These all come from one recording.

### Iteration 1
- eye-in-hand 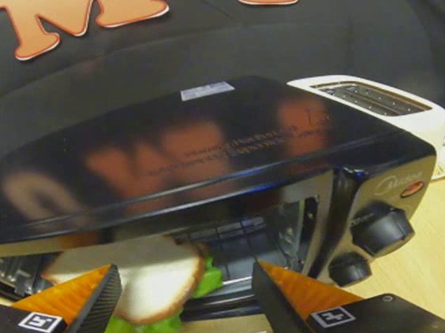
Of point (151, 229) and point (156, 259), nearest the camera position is point (151, 229).

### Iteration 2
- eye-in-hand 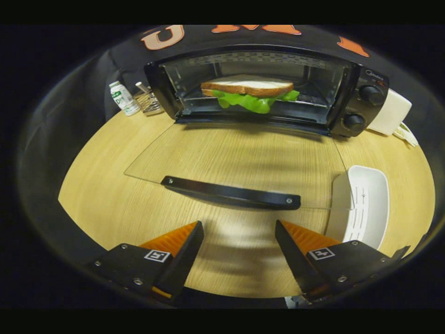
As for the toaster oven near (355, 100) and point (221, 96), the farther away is point (221, 96).
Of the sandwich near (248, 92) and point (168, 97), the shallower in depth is the sandwich near (248, 92).
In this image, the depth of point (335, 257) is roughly 0.053 meters.
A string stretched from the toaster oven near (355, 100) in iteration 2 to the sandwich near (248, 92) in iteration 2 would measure 0.149 meters.

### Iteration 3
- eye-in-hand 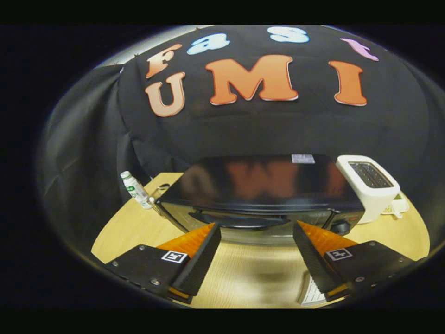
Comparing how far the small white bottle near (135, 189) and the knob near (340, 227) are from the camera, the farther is the small white bottle.
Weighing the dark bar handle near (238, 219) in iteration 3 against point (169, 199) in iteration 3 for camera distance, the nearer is the dark bar handle near (238, 219) in iteration 3.
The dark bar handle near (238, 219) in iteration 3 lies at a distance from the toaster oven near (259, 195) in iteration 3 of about 0.056 meters.
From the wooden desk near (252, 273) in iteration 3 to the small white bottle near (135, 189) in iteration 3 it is 0.502 meters.
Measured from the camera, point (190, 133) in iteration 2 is 0.285 meters away.
